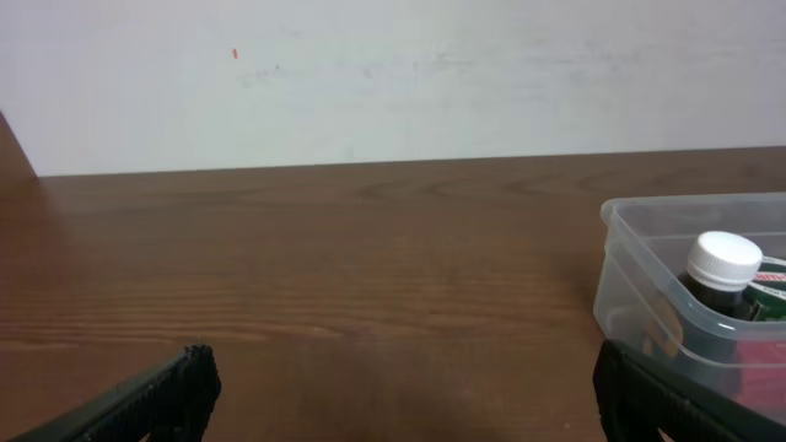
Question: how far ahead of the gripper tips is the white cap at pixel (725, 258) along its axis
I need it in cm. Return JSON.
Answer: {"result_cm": 10.8}

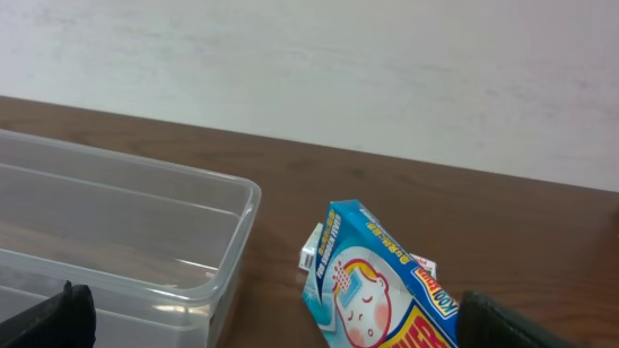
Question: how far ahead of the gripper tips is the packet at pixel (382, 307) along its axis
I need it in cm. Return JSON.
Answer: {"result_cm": 10.2}

